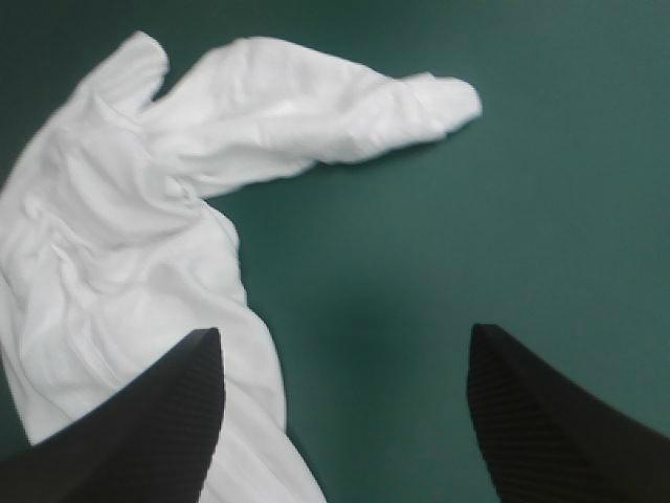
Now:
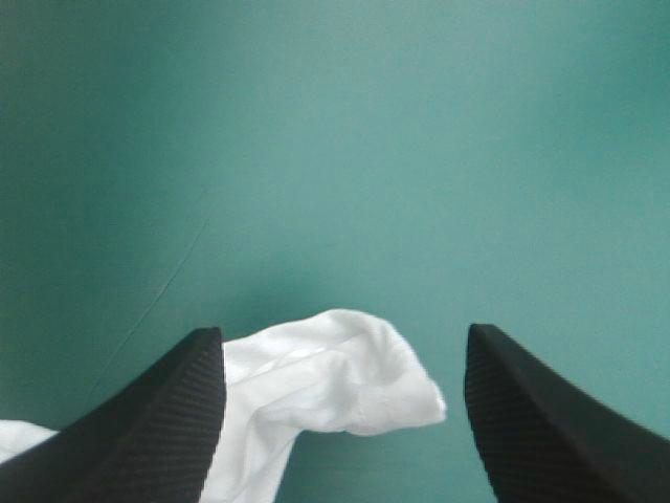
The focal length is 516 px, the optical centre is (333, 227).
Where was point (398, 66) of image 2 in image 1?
out of view
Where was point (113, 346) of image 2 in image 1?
[517, 297]
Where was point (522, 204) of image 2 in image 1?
out of view
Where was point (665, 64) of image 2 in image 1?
out of view
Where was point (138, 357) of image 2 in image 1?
[529, 308]
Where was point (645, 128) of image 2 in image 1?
out of view
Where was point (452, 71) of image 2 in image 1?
out of view
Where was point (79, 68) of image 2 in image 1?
[540, 126]
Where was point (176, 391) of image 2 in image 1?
on the gripper
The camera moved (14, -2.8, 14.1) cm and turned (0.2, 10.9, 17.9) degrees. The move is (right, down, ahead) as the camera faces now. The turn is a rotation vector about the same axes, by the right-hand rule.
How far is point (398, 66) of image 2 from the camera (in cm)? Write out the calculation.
Same point in image 1: out of view, so can't triangulate
Estimated depth ≈ 21.6 cm
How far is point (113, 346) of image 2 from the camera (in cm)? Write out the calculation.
Same point in image 1: (517, 297)
Lens distortion: small
Without the rotation = (517, 297) rotated by (-0.2, -10.9, -17.9) degrees = (426, 253)
Parallax in x = 426 - 113 = 313 px
Pixels from centre = 426 - 333 = 93 px
Depth = (focal length · move right - pixels from centre · move ahead) / parallax = (516 · 14 - 93 · 14.1) / 313 = (7224 - 1311.3) / 313 = 5912.7 / 313 = 18.9 cm
